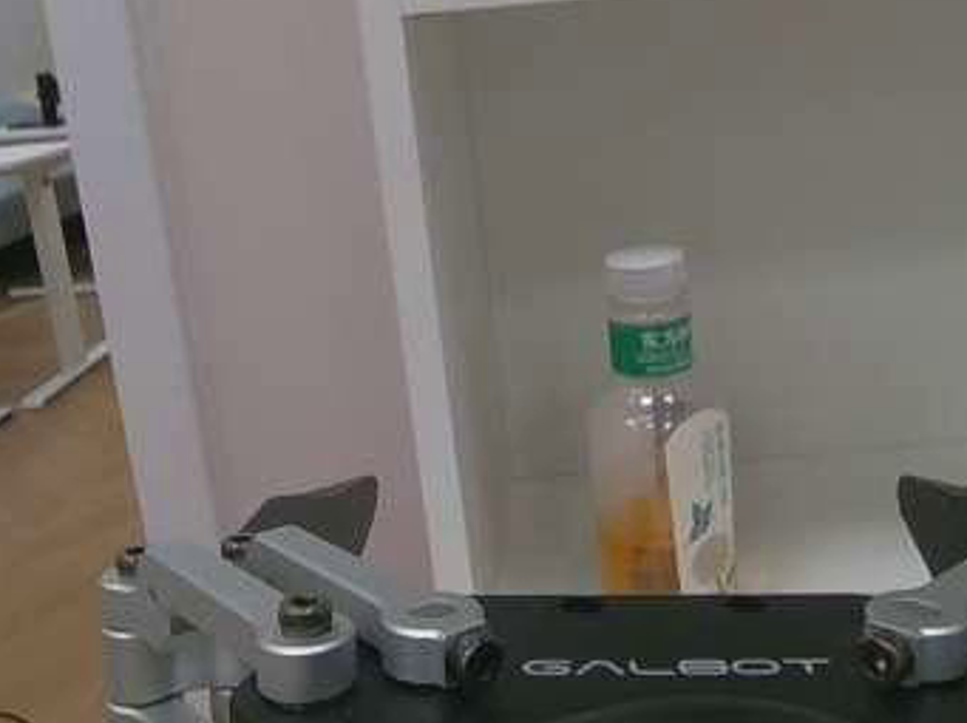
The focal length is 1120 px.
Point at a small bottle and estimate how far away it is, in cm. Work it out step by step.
Pixel: (645, 404)
Opposite edges: (591, 419), (684, 419)
Size in pixels = 684 − 591 = 93 px
Actual size ≈ 4.7 cm
Depth = focal length × actual size / size in pixels = 1120 × 4.7 / 93 = 56.6 cm
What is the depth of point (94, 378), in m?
3.432
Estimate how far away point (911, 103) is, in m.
0.722
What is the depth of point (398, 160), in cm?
48.5
